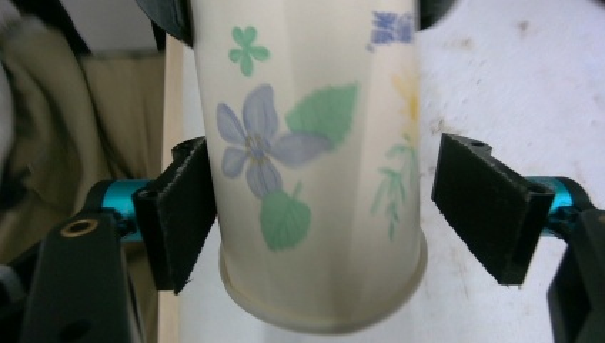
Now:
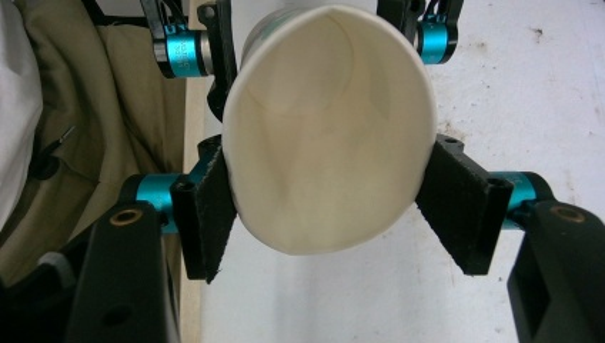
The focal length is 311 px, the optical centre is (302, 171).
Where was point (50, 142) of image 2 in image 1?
[20, 170]
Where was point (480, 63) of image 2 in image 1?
[467, 59]
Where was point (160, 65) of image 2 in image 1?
moved
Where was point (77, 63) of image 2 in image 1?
[55, 92]
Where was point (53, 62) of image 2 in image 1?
[29, 92]
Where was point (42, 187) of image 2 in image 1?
[7, 218]
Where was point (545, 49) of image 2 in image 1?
[532, 42]
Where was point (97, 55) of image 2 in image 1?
[77, 83]
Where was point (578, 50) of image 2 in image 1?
[566, 41]
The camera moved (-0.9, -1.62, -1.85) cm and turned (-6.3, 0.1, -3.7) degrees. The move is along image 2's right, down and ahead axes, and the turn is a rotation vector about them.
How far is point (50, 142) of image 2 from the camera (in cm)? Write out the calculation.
In image 1: (20, 170)
Lens distortion: small
Corrected for the turn = (20, 170) rotated by (6.3, -0.1, 3.7) degrees = (18, 117)
Parallax in x = 18 - 50 = -32 px
Pixels from centre = 18 - 302 = -284 px
Depth = (focal length · move right - pixels from centre · move ahead) / parallax = (311 · (-0.9) - (-284) · (-1.85)) / (-32) = (-279.9 - 525.4) / (-32) = -805.3 / (-32) = 25.2 cm
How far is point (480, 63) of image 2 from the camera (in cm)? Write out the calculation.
In image 1: (467, 59)
Lens distortion: small
Corrected for the turn = (467, 59) rotated by (6.3, -0.1, 3.7) degrees = (482, 30)
Parallax in y = 30 - 63 = -33 px
Pixels from centre = 30 - 171 = -141 px
Depth = (focal length · move down - pixels from centre · move ahead) / parallax = (311 · (-1.62) - (-141) · (-1.85)) / (-33) = (-503.82 - 260.85) / (-33) = -764.67 / (-33) = 23.2 cm
